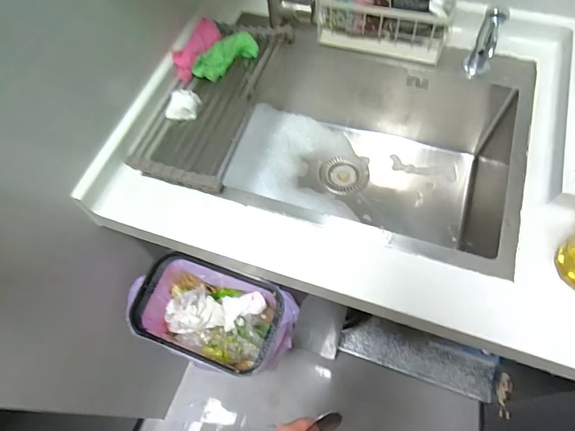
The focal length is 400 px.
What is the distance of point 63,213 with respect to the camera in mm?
673

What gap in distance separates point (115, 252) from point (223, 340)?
27.9cm

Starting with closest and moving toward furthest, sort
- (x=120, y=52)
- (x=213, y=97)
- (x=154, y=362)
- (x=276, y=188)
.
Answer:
(x=120, y=52), (x=213, y=97), (x=276, y=188), (x=154, y=362)

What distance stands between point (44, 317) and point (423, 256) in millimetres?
626

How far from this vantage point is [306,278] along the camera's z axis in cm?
66.6

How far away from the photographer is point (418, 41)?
739 millimetres

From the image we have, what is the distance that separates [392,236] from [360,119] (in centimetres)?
43.7

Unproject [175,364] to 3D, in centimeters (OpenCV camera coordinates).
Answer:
(-33.1, 43.8, 118.2)

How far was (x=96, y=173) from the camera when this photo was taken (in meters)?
0.631

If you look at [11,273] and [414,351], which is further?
[414,351]

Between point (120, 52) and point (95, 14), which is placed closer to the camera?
point (95, 14)

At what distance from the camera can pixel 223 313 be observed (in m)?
0.726

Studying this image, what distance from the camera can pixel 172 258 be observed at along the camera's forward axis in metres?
0.714

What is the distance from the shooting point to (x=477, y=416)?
1.140 metres

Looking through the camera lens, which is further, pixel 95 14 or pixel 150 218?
pixel 150 218

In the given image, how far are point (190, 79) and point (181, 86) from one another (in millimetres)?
22

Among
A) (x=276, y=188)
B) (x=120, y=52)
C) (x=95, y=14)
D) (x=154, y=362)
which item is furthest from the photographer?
(x=154, y=362)

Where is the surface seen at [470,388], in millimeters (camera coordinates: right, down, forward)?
(498, 470, 1089)

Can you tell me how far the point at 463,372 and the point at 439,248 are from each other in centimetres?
68.7

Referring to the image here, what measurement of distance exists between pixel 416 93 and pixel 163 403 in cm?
109.9

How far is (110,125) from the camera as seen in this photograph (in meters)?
0.687

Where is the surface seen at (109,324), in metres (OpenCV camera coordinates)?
(-0.356, 0.218, 0.803)

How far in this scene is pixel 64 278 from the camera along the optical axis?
70.4cm
